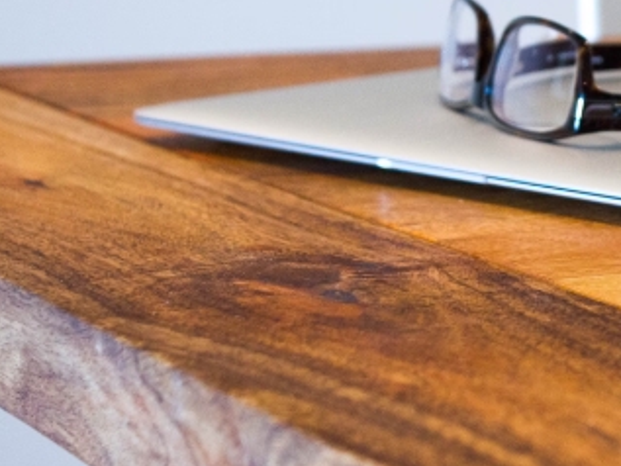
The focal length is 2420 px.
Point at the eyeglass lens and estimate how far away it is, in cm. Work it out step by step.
Pixel: (535, 79)
Edges: (529, 130), (539, 24)
Size in the image = sqrt((539 - 529)^2 + (130 - 24)^2) = 106 px
Actual size: about 3.1 cm
Distance from the camera = focal length * actual size / size in the image = 2420 * 3.1 / 106 = 70.8 cm
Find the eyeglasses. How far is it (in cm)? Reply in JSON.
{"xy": [578, 104], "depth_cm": 67.4}
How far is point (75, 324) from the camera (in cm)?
53.6
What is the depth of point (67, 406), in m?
0.53
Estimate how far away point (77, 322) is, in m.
0.54
